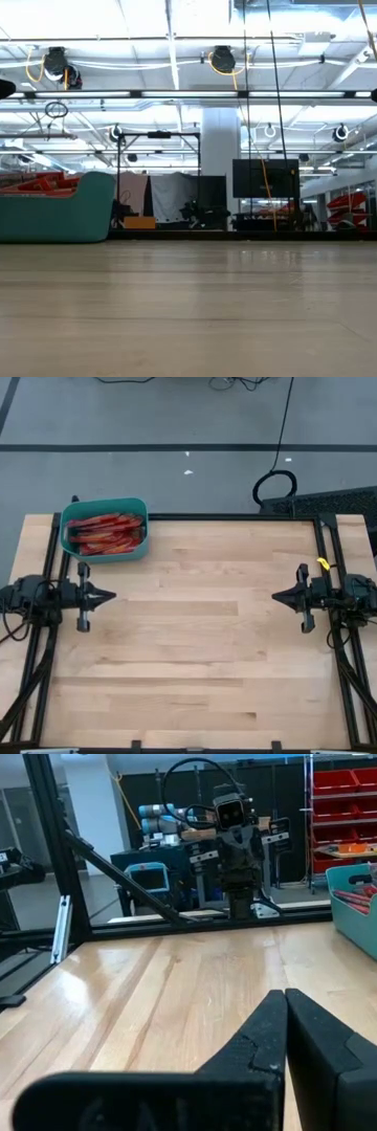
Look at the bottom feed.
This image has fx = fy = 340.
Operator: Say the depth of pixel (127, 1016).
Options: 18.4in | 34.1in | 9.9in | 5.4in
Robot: 18.4in
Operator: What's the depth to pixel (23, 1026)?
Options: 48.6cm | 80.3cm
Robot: 48.6cm
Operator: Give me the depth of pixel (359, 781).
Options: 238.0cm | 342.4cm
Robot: 342.4cm
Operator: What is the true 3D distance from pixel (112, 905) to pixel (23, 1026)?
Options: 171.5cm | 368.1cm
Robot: 368.1cm
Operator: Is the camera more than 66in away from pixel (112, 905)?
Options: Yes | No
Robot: Yes
